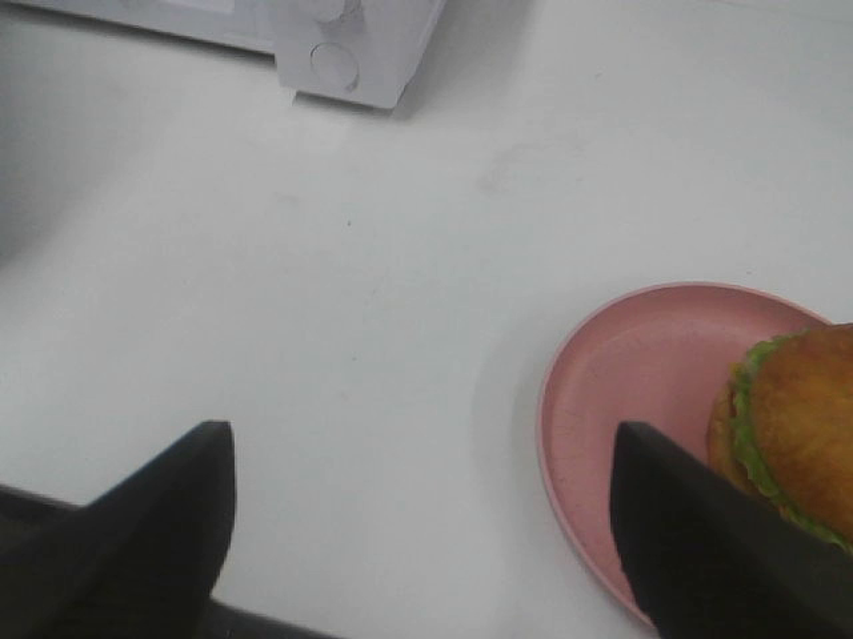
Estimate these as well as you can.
required lateral move for the pink plate seen at <627, 401>: right
the burger seen at <793, 426> lateral side relative to the gripper: right
the burger seen at <793, 426> offset from the jaw tips along pointing direction: 12.5 cm
the pink plate seen at <627, 401> camera range: 37.2 cm
